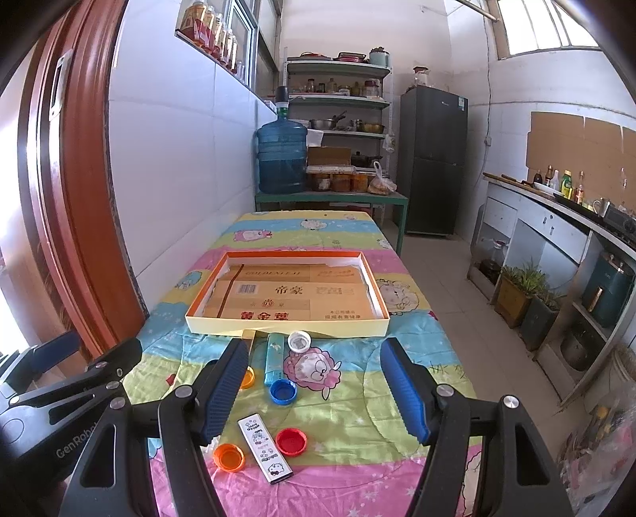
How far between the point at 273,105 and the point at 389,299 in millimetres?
1804

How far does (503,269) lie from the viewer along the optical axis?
3.697 ft

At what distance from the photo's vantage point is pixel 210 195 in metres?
0.64

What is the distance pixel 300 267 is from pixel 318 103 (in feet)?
7.42

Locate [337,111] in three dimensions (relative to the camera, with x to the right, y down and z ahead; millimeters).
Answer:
(221, -1714, 2075)

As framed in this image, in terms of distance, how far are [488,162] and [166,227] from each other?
2483mm

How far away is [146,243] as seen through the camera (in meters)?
0.36

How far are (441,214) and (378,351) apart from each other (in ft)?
7.44

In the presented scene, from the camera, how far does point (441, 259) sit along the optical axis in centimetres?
180.9

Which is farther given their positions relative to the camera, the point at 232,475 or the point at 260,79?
the point at 260,79

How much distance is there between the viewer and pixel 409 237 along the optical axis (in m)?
2.21

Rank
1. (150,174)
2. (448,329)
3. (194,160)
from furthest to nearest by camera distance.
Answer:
(448,329)
(194,160)
(150,174)

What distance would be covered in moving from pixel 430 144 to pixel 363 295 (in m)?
2.06

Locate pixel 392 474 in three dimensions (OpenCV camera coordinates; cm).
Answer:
(7.5, 19.1, 17.1)

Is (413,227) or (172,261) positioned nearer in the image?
(172,261)

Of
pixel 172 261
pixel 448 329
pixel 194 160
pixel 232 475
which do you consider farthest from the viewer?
pixel 448 329

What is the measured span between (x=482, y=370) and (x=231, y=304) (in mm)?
1061

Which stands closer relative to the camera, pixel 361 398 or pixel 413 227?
pixel 361 398

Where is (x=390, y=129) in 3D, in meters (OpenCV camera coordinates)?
(0.719, -1.425, 1.940)

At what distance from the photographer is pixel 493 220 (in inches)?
47.32

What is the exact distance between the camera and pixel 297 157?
3.841 feet

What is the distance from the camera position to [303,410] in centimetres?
24.3

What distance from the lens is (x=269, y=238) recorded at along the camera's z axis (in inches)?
27.14
